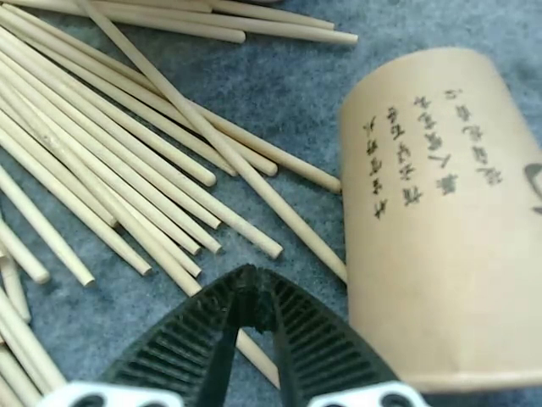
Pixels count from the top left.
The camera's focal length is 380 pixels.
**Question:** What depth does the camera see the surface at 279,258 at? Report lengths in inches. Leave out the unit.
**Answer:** 5.9

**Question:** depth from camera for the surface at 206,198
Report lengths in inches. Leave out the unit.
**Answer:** 6.1

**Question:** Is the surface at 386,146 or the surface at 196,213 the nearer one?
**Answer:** surface at 386,146

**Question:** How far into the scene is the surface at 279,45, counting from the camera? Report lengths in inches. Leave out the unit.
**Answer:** 7.0

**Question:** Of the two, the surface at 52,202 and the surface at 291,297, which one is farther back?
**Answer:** surface at 52,202

